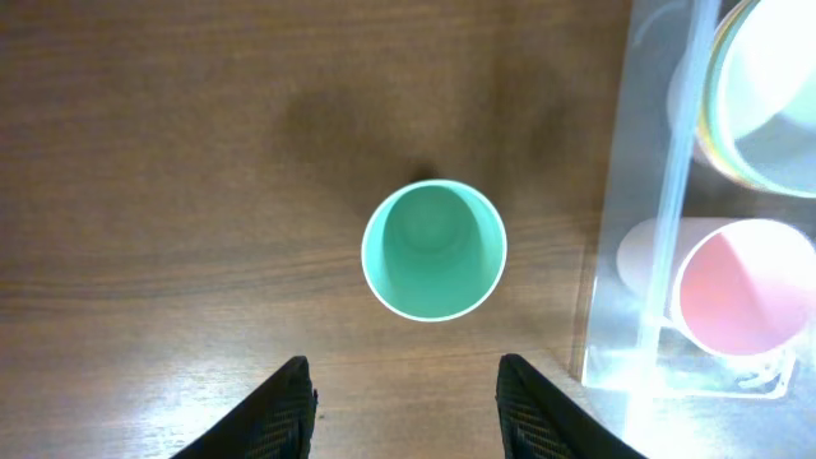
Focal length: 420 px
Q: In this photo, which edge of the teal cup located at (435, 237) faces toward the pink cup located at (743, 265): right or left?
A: right
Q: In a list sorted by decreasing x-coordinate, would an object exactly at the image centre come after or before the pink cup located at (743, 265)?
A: after
